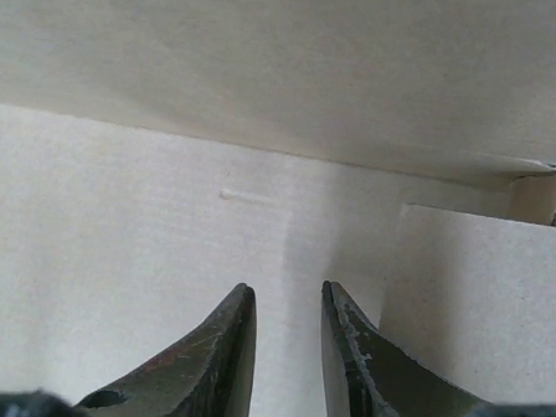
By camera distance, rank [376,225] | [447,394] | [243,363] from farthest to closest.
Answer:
[376,225], [243,363], [447,394]

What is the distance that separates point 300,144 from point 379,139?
1.14 inches

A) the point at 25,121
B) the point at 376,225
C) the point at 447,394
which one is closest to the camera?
the point at 447,394

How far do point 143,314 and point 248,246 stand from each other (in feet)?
0.158

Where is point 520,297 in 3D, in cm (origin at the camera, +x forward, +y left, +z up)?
(11.7, -5.4, -2.0)

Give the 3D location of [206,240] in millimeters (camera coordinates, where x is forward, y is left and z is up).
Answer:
(186, 24, -11)

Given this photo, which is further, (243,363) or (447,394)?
(243,363)

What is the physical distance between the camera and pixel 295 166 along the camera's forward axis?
17.6 centimetres

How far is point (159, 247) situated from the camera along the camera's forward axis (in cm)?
19.1

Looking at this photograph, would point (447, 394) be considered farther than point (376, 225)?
No

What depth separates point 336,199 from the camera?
0.571 feet

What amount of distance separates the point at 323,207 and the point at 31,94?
99mm

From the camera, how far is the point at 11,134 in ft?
0.657

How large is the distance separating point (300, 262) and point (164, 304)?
0.173 feet

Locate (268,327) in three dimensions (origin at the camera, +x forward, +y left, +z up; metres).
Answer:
(0.185, 0.003, -0.041)

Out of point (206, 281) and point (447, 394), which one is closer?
point (447, 394)

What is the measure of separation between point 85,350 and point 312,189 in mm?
106

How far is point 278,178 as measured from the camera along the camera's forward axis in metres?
0.178

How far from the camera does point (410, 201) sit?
0.168 metres

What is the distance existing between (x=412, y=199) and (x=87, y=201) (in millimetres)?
114

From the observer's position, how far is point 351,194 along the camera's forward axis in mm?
173

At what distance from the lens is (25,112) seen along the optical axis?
7.75 inches

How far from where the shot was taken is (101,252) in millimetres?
197
